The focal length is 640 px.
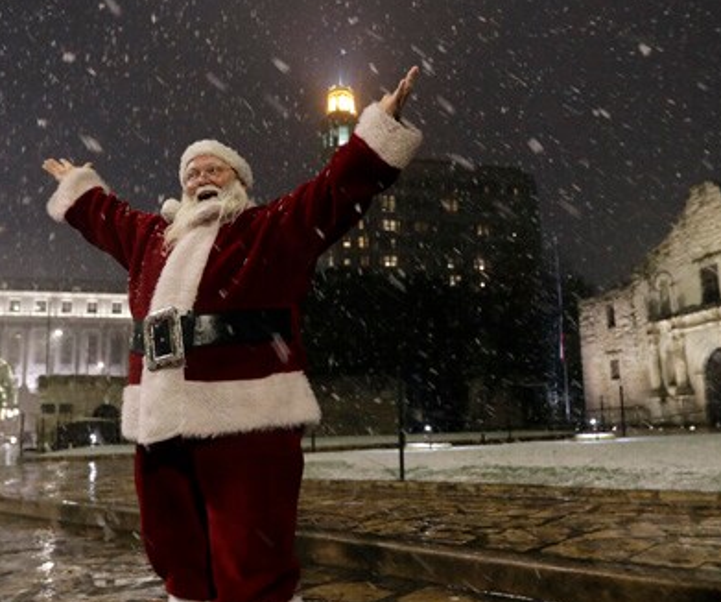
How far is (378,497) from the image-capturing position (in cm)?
670

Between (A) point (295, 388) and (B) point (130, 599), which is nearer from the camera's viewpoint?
(A) point (295, 388)

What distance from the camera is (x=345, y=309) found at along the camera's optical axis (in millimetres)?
36656

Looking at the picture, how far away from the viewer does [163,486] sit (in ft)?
7.65

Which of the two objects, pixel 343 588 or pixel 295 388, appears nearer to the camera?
pixel 295 388

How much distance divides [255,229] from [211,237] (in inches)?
6.9

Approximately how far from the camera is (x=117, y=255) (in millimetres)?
2927

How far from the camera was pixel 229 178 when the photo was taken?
274 centimetres

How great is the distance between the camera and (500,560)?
3.28m

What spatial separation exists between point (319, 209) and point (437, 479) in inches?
243

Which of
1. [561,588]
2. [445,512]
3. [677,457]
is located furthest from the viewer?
[677,457]

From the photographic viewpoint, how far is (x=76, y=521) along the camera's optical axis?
584cm

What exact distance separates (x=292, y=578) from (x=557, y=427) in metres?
33.4

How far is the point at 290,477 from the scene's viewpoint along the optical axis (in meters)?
2.16

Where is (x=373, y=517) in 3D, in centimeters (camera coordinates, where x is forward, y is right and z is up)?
(513, 10, -175)

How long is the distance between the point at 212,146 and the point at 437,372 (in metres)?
36.0

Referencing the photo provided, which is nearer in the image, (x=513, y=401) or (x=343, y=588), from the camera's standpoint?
(x=343, y=588)

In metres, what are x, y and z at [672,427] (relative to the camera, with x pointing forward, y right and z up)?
(27.50, 13.38, -5.44)

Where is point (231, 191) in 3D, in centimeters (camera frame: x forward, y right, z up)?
(266, -53, 45)

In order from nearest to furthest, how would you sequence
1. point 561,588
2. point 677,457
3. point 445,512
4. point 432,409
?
1. point 561,588
2. point 445,512
3. point 677,457
4. point 432,409

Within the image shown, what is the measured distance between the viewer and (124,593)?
3.47m

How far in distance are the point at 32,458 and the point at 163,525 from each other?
717 inches

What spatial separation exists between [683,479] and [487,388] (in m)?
32.4
